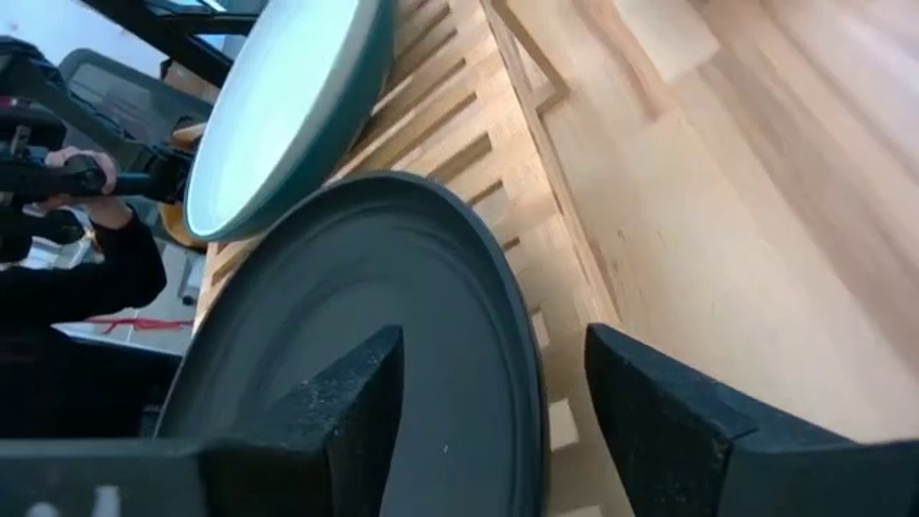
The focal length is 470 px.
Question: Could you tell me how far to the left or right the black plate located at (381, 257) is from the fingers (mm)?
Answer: Close to 40 mm left.

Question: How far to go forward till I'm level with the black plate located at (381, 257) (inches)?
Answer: 3.0 in more.

